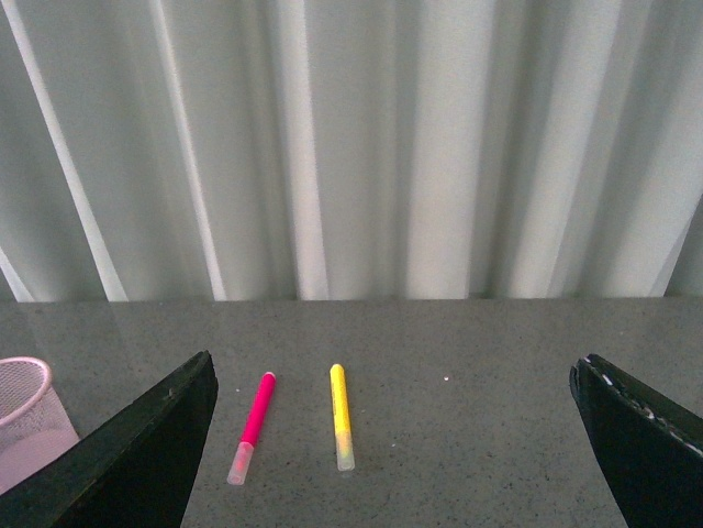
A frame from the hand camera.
Depth to the spot at [468, 377], please.
1: 503 millimetres
2: 868 millimetres
3: 1497 millimetres
4: 291 millimetres
1

Give the depth of the pink pen at pixel [254, 425] relative to the camera.
1: 931 millimetres
2: 437 millimetres
3: 1359 millimetres
4: 638 millimetres
2

How far are the pink pen at pixel [254, 425] and the spot at [468, 377] from each other?
1: 144 millimetres
2: 410 millimetres
3: 243 millimetres
4: 85 millimetres
3

which one closer to camera, the spot at [235, 367] or the spot at [96, 321]?
1: the spot at [96, 321]
2: the spot at [235, 367]
2

What's the distance to the spot at [241, 143] from the camera position?
1: 561 millimetres
2: 54 millimetres
3: 257 millimetres
4: 118 millimetres
1

Range to the spot at [508, 140]?
1: 940 millimetres
2: 358 millimetres
3: 580 millimetres
4: 1524 millimetres
3

how far away is the spot at [565, 275] from the camera in this shot
1: 1007 millimetres
2: 647 millimetres
2

Find the distance between the spot at [516, 40] and the camera.
1: 513 millimetres
2: 324 millimetres
3: 204 millimetres
1

